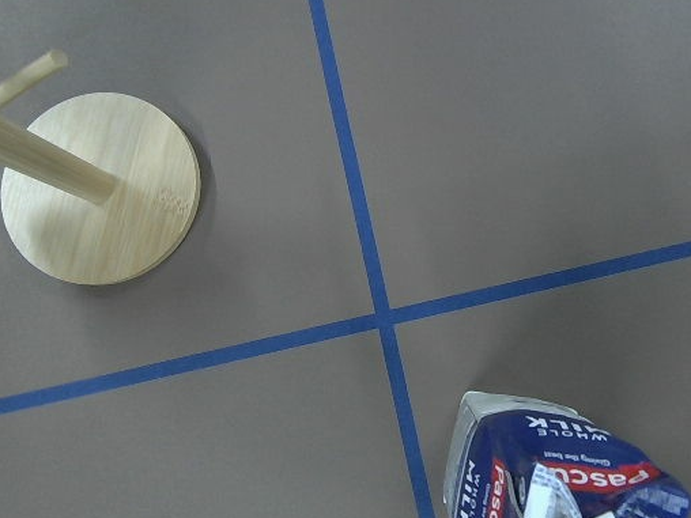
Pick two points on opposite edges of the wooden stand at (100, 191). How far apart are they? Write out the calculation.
Actual span ~ 12.7 cm
Endpoints: (93, 94), (107, 283)
Apparent span = sqrt((107 - 93)**2 + (283 - 94)**2) = 190 px
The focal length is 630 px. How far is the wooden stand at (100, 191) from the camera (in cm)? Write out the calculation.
Distance = focal length * actual span / apparent span = 630 * 12.7 / 190 = 42.1 cm
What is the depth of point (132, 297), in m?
0.41
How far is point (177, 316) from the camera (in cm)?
41.3
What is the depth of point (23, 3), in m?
0.44
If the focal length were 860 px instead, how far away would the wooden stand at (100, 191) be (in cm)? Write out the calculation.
Distance = focal length * actual span / apparent span = 860 * 12.7 / 190 = 57.5 cm
